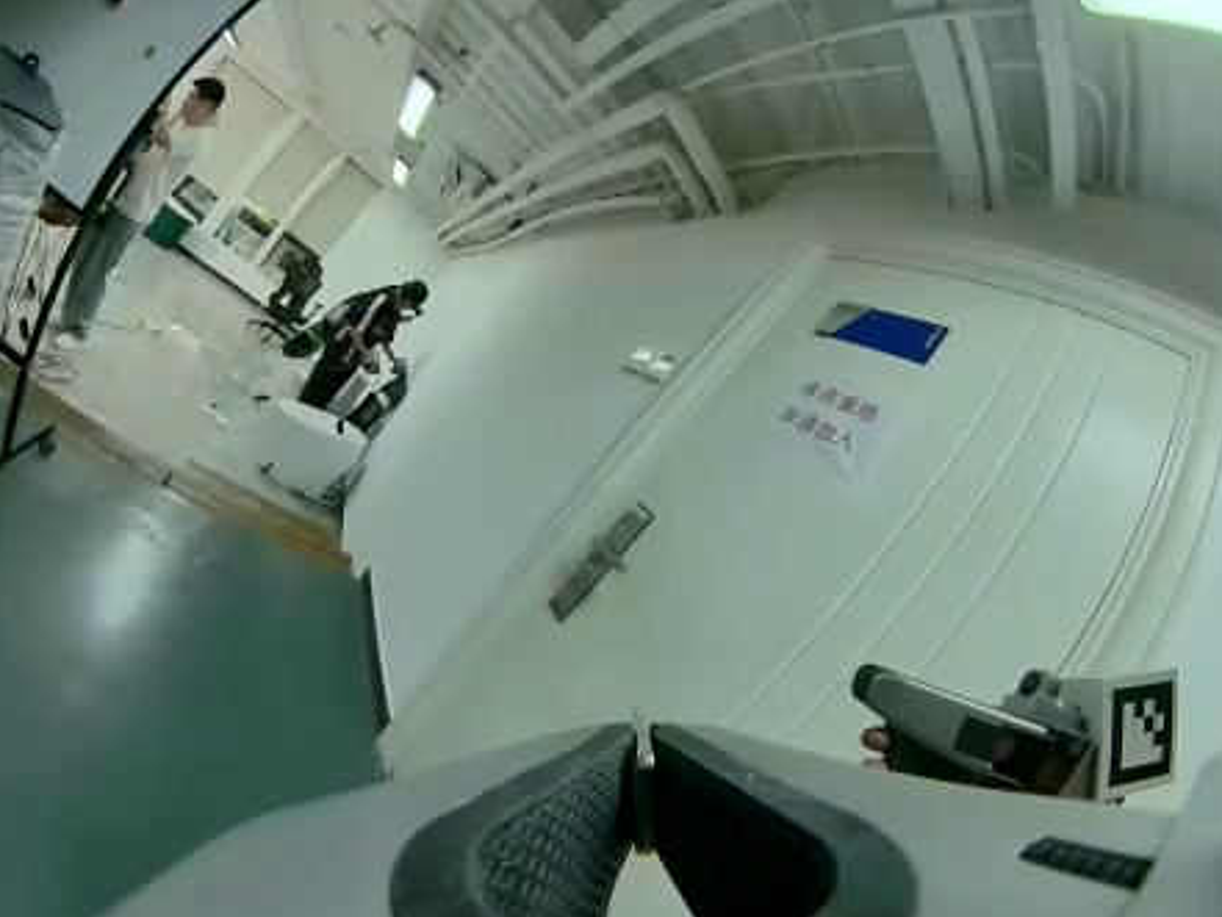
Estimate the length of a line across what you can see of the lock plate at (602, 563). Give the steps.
True size ~ 33.7 cm
Edge pixels: (559, 620), (642, 505)
Apparent size = sqrt((642 - 559)**2 + (620 - 505)**2) = 142 px
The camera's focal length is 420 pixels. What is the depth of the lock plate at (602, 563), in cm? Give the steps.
Depth = focal length * true size / apparent size = 420 * 33.7 / 142 = 99.7 cm
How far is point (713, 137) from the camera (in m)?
1.28
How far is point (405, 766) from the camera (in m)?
1.08
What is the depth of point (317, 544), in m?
1.97
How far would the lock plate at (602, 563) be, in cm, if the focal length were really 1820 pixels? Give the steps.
Depth = focal length * true size / apparent size = 1820 * 33.7 / 142 = 431.9 cm
